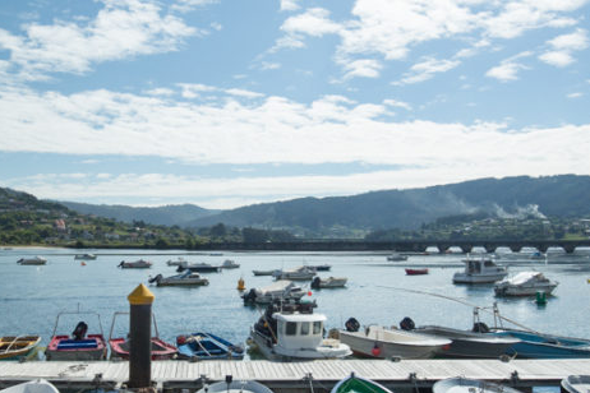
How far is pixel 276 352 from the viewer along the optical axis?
88.8ft

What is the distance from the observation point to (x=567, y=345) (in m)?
32.4

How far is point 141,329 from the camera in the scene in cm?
1894

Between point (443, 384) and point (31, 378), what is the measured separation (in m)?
14.1

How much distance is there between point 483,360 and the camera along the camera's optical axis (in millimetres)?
26387

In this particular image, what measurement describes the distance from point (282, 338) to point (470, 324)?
28.1 metres

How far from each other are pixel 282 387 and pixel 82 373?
23.7 ft

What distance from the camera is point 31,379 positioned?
66.5 feet

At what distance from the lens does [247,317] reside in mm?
51632

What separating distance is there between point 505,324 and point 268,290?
2163cm

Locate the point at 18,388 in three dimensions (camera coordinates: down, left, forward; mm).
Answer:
(5840, 8384, 17025)

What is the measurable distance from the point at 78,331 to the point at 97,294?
42411 mm

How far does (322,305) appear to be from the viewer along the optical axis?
2527 inches

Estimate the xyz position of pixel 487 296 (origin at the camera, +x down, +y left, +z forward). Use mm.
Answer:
(12047, -21973, 75074)

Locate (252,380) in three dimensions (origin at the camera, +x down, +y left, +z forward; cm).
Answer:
(594, 150, 1912)

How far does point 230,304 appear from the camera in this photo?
200ft

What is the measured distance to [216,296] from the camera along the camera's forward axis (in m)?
68.9

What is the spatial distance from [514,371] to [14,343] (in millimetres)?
22475
